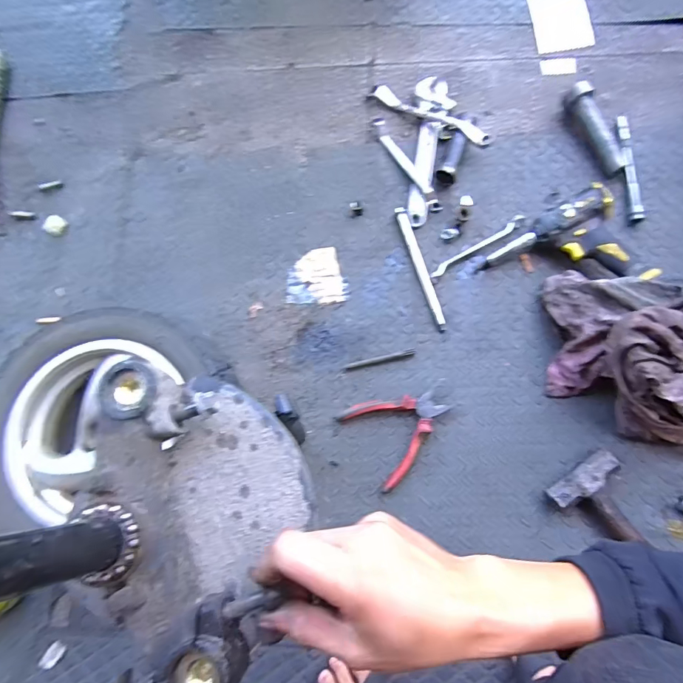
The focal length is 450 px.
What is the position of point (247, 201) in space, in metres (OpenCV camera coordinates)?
(-0.162, -0.245, 0.838)

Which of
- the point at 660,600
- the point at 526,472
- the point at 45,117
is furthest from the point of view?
the point at 45,117

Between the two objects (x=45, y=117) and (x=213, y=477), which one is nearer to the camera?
(x=213, y=477)

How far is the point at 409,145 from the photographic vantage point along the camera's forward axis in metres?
0.838

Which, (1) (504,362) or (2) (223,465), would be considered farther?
(1) (504,362)

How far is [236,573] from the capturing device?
31.0 centimetres

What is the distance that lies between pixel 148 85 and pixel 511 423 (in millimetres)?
895

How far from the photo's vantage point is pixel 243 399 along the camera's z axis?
0.352 m

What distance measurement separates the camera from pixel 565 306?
650 mm

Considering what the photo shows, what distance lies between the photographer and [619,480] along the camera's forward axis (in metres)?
0.608

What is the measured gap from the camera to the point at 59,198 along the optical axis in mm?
889

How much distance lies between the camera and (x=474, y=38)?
0.856 metres

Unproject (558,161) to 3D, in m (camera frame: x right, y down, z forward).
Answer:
(0.378, -0.309, 0.769)

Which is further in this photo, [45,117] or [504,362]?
[45,117]

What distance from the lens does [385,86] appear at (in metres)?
0.834

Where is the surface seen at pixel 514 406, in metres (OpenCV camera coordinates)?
(0.274, 0.103, 0.676)

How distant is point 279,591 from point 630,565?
0.229 meters

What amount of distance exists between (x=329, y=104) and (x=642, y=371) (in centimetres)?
70.1

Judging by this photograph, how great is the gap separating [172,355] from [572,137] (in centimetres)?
75.2

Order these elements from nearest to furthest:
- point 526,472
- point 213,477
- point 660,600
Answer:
1. point 660,600
2. point 213,477
3. point 526,472

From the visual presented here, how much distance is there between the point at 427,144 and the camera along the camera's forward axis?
0.804 m

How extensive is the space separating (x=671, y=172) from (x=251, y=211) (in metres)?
0.730

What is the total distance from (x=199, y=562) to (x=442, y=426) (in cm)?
45.1
